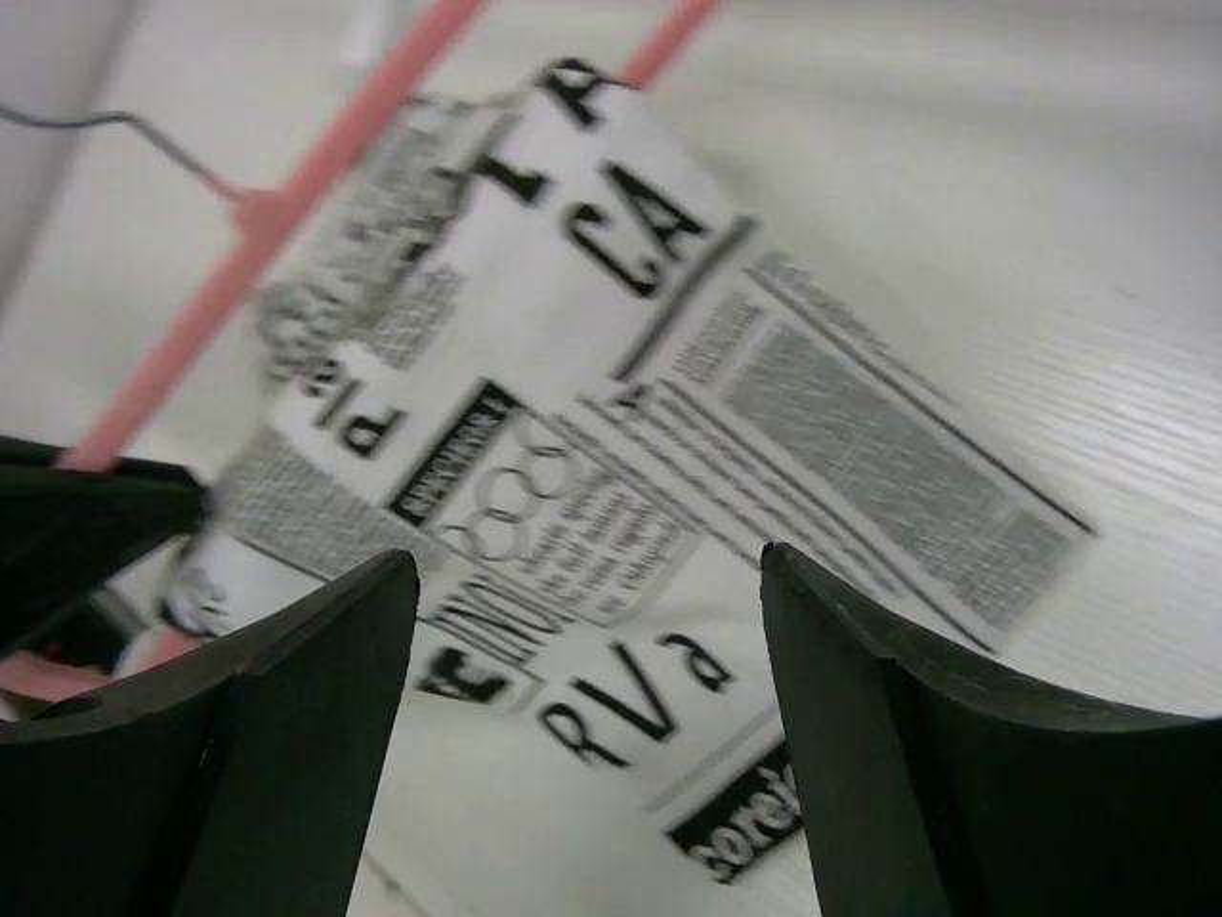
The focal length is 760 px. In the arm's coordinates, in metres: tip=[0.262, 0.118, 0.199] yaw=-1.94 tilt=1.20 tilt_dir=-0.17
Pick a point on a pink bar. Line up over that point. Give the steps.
Pink bar: pixel (375, 104)
Where the gripper would land: (806, 620)
Error right in the picture: about -0.076 m
Error up in the picture: about 0.143 m
Picture right, in the arm's axes = (cos(yaw), sin(yaw)) = (cos(-1.94), sin(-1.94)) = (-0.361, -0.933)
Picture up, in the arm's axes = (-sin(yaw), cos(yaw)) = (0.933, -0.361)
Move = error right * picture right + error up * picture up = -0.076 * (-0.361, -0.933) + 0.143 * (0.933, -0.361) = (0.161, 0.019) m
Goal = tip + move = (0.262, 0.118) + (0.161, 0.019) = (0.423, 0.137) m
Distance to move = sqrt(0.161^2 + 0.019^2) = 0.162 m
Lined up before moving (within 0.02 m)? 0.162 >= 0.02, so no
